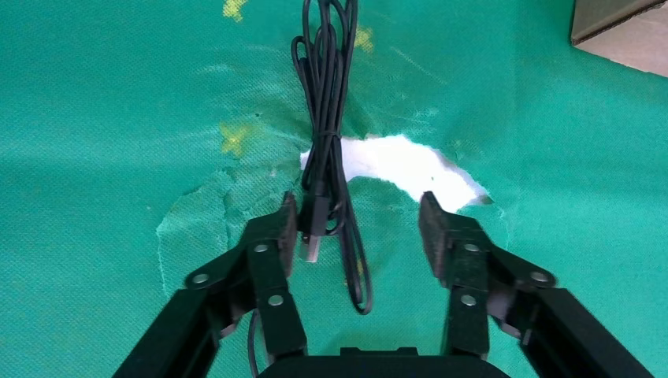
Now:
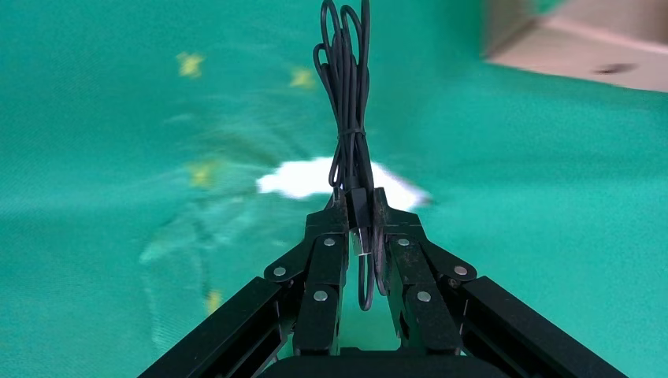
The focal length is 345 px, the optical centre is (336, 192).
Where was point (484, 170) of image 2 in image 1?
[555, 172]
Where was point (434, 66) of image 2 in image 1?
[516, 42]
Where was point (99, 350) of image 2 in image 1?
[101, 330]
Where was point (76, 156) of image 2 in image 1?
[89, 100]
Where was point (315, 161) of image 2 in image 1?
[370, 140]
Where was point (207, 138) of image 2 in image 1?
[245, 97]
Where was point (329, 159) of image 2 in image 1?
[384, 138]
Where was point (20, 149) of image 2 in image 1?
[25, 84]
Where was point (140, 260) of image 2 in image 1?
[156, 231]
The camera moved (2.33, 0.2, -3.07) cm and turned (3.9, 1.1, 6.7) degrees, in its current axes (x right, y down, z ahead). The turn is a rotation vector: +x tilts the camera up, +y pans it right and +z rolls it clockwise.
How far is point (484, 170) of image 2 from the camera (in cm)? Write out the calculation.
Same point in image 1: (555, 172)
Lens distortion: small
Without the rotation = (555, 172) rotated by (-3.9, -1.1, -6.7) degrees = (543, 171)
Parallax in x = 543 - 484 = 59 px
Pixels from centre = 543 - 336 = 207 px
Depth = (focal length × move right - pixels from centre × move ahead) / parallax = (345 × 2.33 - 207 × (-3.07)) / 59 = (803.85 - (-635.49)) / 59 = 1439.34 / 59 = 24.4 cm
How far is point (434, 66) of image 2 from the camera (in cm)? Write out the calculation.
Same point in image 1: (516, 42)
Lens distortion: small
Without the rotation = (516, 42) rotated by (-3.9, -1.1, -6.7) degrees = (486, 52)
Parallax in x = 486 - 434 = 52 px
Pixels from centre = 486 - 336 = 150 px
Depth = (focal length × move right - pixels from centre × move ahead) / parallax = (345 × 2.33 - 150 × (-3.07)) / 52 = (803.85 - (-460.5)) / 52 = 1264.35 / 52 = 24.3 cm
